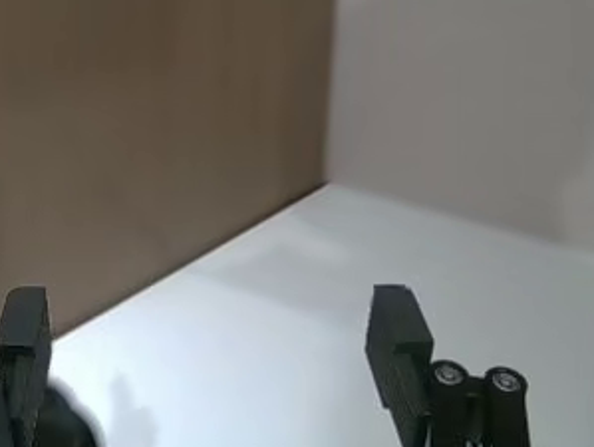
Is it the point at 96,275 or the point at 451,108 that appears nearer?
the point at 96,275

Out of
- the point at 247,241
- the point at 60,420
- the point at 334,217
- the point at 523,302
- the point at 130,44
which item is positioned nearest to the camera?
the point at 60,420

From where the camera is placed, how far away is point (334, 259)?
0.746 metres

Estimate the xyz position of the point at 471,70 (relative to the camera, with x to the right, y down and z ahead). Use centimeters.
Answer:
(16.9, -15.1, 79.0)

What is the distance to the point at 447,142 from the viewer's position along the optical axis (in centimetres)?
83.0

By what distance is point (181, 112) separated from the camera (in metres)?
0.645

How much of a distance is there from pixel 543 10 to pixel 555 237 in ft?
0.722

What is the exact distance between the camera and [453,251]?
77.6cm

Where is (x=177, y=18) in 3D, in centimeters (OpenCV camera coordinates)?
(-9.4, -16.2, 60.7)

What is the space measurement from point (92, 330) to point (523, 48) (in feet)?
1.542

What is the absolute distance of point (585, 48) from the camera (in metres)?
0.728

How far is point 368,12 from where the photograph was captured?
82.2 centimetres

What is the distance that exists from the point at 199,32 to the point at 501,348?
34.0 cm

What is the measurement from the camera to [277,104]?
781 mm

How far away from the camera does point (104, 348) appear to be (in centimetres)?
57.6

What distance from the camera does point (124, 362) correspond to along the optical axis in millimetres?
564

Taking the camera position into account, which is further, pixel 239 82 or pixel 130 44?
pixel 239 82

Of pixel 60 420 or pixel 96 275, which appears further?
pixel 96 275

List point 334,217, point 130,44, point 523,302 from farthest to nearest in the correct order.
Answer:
point 334,217
point 523,302
point 130,44

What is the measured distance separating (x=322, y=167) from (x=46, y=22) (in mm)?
468

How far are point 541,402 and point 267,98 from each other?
0.366 meters

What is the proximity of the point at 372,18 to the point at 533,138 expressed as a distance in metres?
0.199

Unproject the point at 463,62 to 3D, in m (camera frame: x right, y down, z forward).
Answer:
(0.162, -0.159, 0.790)
